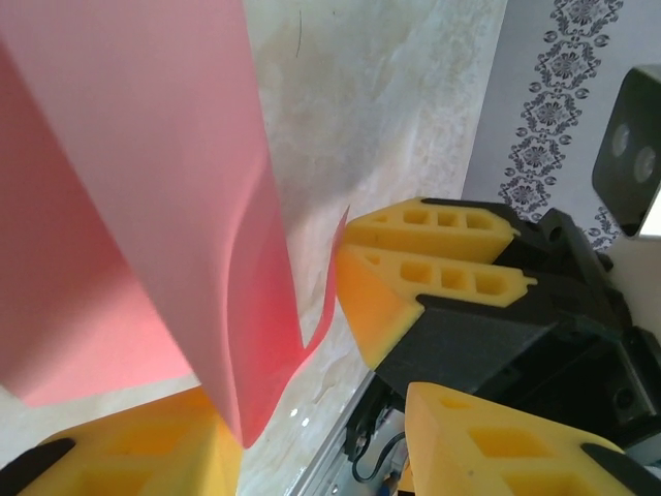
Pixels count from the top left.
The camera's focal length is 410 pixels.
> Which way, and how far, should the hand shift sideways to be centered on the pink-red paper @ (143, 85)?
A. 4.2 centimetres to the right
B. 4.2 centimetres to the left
B
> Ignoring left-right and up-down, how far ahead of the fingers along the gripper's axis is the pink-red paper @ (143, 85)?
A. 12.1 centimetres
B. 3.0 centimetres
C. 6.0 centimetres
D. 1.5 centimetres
B
